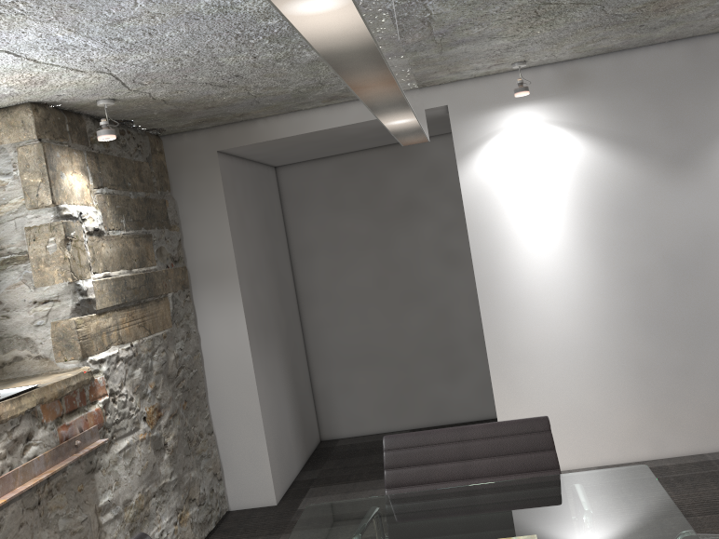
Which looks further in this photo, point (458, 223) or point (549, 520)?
point (458, 223)

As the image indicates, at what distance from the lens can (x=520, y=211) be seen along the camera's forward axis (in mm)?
4380

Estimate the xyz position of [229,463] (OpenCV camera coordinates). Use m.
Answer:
(-0.73, 1.10, 4.68)

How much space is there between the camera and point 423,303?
19.2ft

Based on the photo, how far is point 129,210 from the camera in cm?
399

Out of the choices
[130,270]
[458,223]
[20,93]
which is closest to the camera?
[20,93]

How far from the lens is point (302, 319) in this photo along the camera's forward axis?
5971 millimetres

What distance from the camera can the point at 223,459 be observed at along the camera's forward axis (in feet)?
15.4

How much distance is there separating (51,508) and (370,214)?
339 centimetres

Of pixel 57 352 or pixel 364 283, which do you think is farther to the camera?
pixel 364 283

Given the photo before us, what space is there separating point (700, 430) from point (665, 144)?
1.51 m

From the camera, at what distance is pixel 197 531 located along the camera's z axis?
414 centimetres

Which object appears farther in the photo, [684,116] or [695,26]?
[684,116]

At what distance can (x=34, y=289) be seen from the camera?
3.33 m

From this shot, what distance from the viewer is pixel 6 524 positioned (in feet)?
8.59

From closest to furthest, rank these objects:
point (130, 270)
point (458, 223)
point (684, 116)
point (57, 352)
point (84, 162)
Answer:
point (57, 352) → point (84, 162) → point (130, 270) → point (684, 116) → point (458, 223)

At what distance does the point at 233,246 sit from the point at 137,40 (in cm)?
205

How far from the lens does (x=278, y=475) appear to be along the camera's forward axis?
4773mm

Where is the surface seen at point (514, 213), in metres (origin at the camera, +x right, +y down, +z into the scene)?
(0.82, -0.30, 4.38)

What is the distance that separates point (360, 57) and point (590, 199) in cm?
352

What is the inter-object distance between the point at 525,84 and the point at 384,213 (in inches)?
69.4

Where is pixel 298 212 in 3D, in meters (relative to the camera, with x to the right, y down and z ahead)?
(-0.44, -0.41, 5.93)

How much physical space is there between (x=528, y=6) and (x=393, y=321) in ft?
10.4
